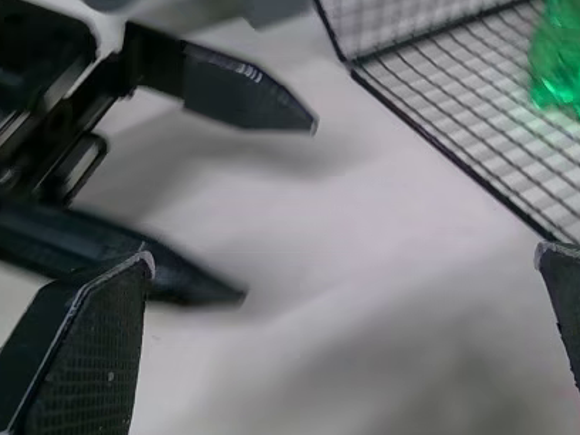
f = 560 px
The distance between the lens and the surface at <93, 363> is 0.073 m.
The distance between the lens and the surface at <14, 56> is 0.158 m.
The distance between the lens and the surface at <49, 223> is 0.142 m.
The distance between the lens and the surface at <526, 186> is 0.244 m.
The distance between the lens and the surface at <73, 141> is 0.181 m.
